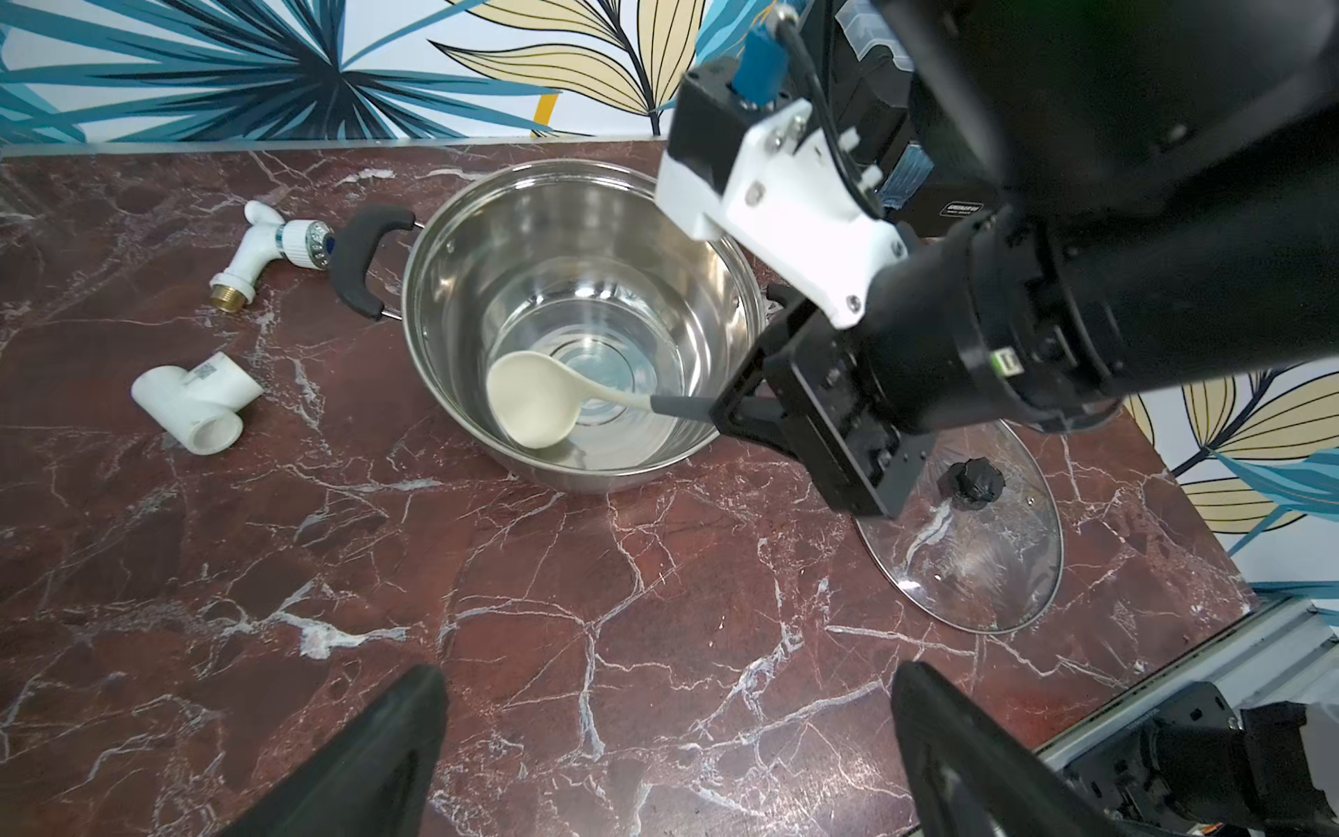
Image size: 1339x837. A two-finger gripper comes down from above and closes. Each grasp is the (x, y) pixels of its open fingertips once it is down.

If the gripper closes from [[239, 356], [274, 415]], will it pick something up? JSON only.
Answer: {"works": true}

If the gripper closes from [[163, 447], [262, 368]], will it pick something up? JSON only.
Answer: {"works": true}

